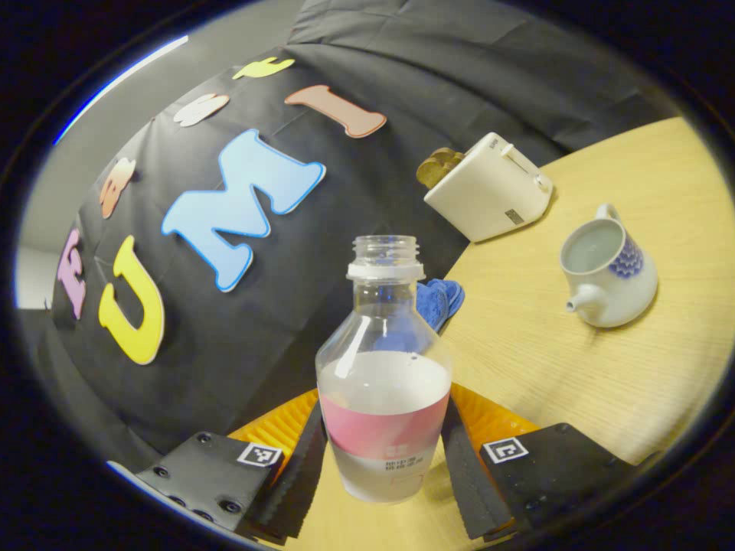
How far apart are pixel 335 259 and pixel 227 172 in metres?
0.384

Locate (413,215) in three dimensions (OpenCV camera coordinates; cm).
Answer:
(10.6, -15.8, 54.1)

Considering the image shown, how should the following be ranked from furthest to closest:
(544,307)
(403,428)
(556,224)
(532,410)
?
1. (556,224)
2. (544,307)
3. (532,410)
4. (403,428)

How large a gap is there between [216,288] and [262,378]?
264 mm

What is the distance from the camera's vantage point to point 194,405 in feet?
1.554

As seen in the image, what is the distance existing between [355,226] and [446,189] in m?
0.215

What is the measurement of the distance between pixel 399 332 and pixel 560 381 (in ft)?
0.599

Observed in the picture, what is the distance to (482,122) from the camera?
1.686ft

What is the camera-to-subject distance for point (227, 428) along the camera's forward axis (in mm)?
489

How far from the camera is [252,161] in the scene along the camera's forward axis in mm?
492

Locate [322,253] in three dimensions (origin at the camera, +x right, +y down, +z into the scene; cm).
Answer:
(-9.6, -5.3, 51.6)

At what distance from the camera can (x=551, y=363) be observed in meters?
0.171

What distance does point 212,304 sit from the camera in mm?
489

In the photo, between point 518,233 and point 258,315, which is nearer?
point 518,233

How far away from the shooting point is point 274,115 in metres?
0.505

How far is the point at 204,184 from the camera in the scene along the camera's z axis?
486mm

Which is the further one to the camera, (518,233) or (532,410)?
(518,233)

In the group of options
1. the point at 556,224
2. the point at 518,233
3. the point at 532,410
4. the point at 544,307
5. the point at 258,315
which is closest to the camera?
the point at 532,410

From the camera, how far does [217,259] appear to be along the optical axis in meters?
0.485

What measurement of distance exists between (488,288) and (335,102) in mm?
673

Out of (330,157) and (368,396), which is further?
(330,157)

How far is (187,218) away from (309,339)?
1.516 feet

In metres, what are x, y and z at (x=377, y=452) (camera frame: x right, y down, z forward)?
(0.004, 0.089, 0.081)
